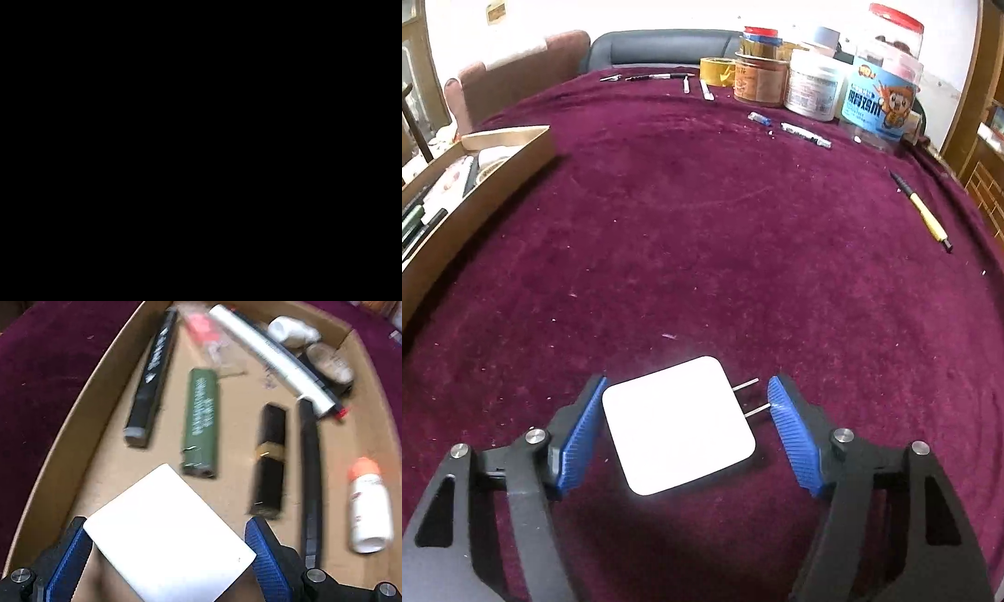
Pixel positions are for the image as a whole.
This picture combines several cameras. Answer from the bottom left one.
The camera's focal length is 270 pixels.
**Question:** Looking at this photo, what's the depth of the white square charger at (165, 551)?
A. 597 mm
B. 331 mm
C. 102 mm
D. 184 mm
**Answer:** C

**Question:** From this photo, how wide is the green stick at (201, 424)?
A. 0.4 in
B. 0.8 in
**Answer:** B

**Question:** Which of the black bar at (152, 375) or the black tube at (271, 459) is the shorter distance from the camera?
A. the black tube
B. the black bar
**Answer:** A

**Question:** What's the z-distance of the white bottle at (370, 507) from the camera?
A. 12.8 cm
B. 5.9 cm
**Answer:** A

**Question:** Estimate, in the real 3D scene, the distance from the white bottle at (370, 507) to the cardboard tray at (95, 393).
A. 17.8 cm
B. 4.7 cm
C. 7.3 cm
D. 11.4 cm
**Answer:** A

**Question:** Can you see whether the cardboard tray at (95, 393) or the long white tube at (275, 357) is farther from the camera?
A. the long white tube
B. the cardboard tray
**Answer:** A

